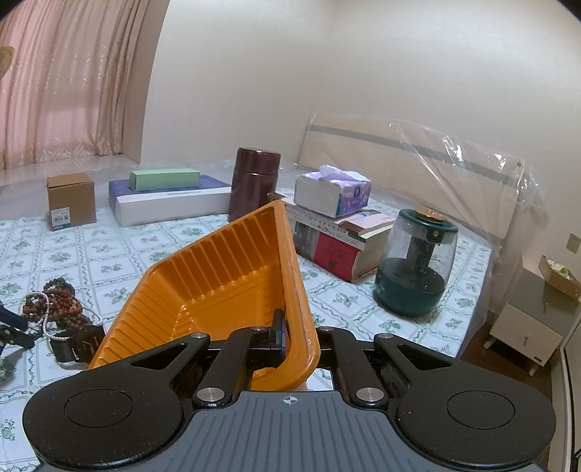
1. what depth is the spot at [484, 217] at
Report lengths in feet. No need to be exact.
4 ft
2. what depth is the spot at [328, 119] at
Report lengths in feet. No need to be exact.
6 ft
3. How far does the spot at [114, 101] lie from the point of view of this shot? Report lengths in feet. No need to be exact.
5 ft
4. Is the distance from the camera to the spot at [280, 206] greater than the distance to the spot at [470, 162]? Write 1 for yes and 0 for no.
0
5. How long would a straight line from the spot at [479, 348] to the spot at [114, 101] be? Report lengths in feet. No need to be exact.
9 ft
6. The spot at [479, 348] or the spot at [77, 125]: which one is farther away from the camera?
the spot at [77, 125]
